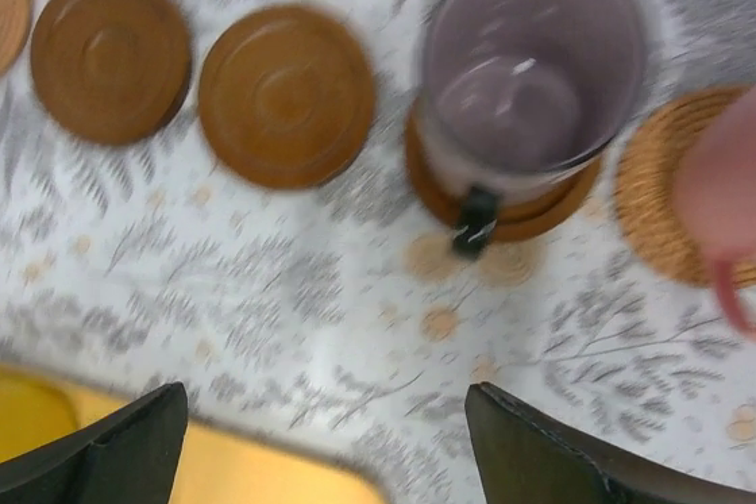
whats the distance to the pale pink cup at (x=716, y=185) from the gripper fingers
19.9 cm

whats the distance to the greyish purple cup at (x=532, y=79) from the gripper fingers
22.6 cm

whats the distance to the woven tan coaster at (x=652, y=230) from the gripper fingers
22.9 cm

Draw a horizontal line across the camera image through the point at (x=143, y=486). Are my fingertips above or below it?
above

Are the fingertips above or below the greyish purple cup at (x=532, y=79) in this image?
below

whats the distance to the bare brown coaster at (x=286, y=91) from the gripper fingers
22.7 cm

